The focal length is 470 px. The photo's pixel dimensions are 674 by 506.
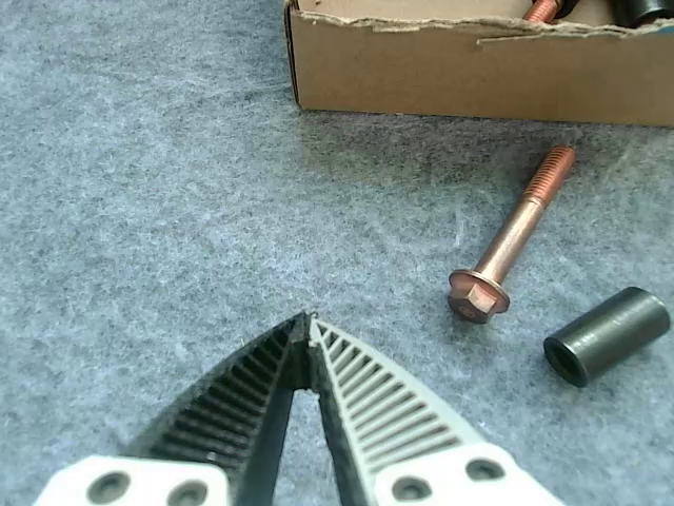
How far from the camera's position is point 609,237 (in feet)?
0.543

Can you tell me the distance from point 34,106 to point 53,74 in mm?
15

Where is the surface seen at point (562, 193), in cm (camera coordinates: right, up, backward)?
(8.0, 2.1, -17.0)

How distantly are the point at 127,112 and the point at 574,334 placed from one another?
0.173 meters

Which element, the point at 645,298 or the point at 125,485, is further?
the point at 645,298

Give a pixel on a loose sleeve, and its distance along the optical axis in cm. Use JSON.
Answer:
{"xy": [608, 335], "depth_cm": 14.2}

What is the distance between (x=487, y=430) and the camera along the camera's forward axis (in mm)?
147

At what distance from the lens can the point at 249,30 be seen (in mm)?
192

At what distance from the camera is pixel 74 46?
7.47 inches

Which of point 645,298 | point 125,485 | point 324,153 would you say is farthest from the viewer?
point 324,153

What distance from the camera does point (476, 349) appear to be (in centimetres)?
15.4

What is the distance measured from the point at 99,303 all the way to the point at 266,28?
0.123 meters

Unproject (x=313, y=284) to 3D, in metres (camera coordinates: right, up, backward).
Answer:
(-0.008, -0.011, -0.160)

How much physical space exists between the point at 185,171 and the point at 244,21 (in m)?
0.069

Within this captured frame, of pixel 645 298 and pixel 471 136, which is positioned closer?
pixel 645 298

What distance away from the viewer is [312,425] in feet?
0.483

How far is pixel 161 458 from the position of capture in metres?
0.079

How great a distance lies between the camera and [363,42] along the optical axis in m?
0.141
